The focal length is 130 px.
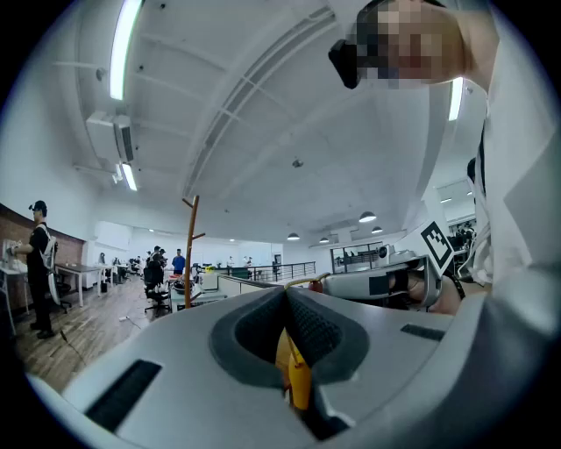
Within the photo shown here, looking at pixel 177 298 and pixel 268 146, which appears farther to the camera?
pixel 268 146

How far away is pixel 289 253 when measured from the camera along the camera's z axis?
6.438 meters

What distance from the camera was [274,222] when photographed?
639.4 cm

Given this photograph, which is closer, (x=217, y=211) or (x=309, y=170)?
(x=309, y=170)

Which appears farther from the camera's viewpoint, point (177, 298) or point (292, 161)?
point (292, 161)

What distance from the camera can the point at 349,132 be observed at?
227.6 cm

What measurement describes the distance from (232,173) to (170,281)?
3.185 meters

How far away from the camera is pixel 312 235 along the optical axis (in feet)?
22.369

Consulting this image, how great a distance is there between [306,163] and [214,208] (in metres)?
3.652

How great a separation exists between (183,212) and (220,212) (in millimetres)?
1348

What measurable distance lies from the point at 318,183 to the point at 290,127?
2016mm

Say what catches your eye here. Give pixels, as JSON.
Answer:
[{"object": "yellow handle", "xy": [297, 378]}]

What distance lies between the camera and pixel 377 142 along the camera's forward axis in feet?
7.817

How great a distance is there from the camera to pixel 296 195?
4.522m

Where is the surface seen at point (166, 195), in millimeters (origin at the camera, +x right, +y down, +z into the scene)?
(-3860, -910, 3500)

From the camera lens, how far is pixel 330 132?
2329 millimetres

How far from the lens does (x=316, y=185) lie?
3968 millimetres

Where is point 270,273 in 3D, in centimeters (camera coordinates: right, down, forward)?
(-60.4, 249.5, 634.2)
